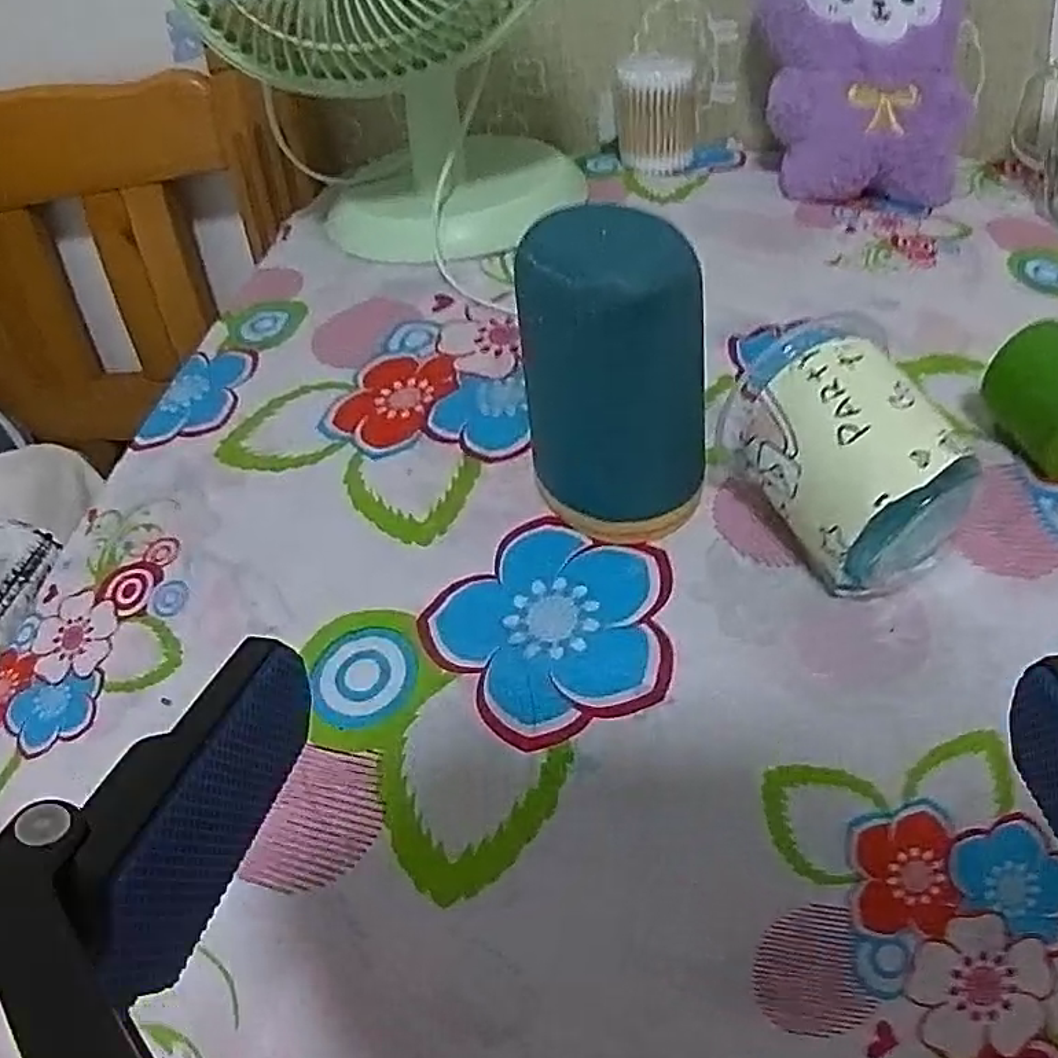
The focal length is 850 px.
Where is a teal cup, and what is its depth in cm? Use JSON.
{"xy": [613, 382], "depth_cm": 26.3}
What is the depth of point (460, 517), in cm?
31.5
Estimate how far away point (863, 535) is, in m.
0.25
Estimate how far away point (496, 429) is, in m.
0.36
